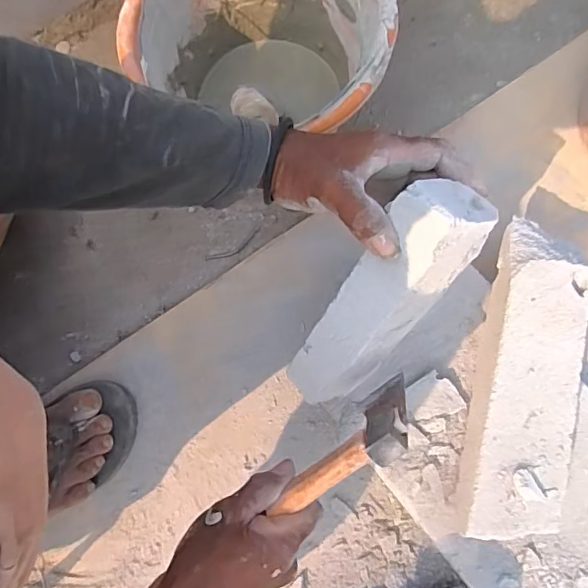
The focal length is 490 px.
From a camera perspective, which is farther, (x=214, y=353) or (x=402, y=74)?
(x=402, y=74)

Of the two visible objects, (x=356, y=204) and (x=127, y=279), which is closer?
(x=356, y=204)

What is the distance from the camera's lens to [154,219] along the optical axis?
1.955ft

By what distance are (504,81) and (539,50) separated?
66 millimetres

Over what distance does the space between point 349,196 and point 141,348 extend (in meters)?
0.34

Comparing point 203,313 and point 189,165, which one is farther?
point 203,313

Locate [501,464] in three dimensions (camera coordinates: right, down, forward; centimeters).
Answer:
(16.7, 13.7, 39.1)

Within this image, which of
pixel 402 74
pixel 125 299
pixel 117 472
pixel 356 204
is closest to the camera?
pixel 356 204

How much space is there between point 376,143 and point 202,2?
33.2cm

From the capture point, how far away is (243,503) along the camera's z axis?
34.0 centimetres

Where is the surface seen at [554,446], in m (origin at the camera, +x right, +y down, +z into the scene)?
(0.213, 0.125, 0.398)

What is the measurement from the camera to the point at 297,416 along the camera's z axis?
522mm

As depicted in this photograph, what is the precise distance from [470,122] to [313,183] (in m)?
0.38

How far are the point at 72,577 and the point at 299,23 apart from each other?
0.65 meters

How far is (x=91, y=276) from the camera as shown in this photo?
58.4cm

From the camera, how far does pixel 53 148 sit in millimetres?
286

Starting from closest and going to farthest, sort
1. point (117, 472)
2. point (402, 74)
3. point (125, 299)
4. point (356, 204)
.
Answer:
1. point (356, 204)
2. point (117, 472)
3. point (125, 299)
4. point (402, 74)

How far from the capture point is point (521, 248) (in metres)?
0.45

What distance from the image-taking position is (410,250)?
308 millimetres

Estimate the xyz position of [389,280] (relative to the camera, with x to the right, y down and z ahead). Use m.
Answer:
(0.063, -0.009, 0.322)

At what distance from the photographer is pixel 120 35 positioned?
17.98 inches

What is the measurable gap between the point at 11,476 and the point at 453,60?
66.2 cm

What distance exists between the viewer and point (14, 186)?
291 millimetres
